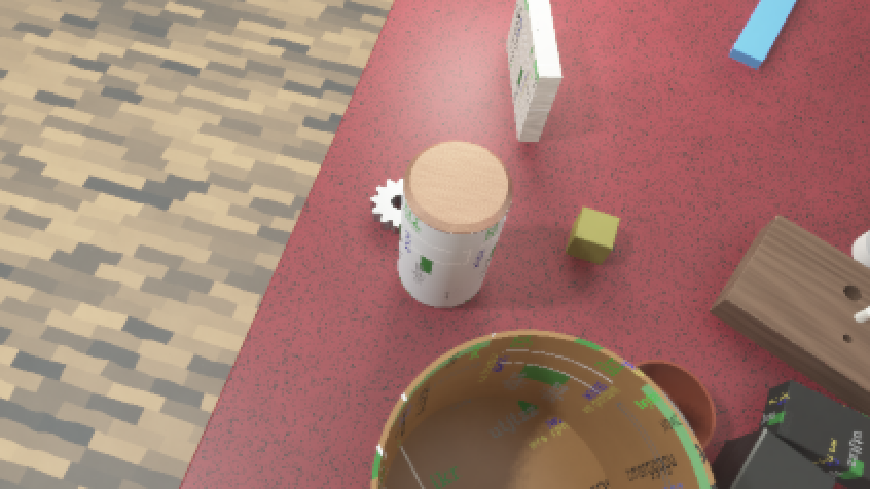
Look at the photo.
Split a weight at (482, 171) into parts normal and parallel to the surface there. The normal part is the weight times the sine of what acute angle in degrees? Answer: around 90 degrees
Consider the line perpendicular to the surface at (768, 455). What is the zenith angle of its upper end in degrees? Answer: around 1 degree
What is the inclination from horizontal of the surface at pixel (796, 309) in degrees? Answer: around 0 degrees
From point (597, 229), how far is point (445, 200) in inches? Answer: around 6.3 inches
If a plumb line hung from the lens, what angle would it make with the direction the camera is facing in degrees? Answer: around 28 degrees
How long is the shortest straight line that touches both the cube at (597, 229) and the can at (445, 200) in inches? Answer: around 2.6 inches
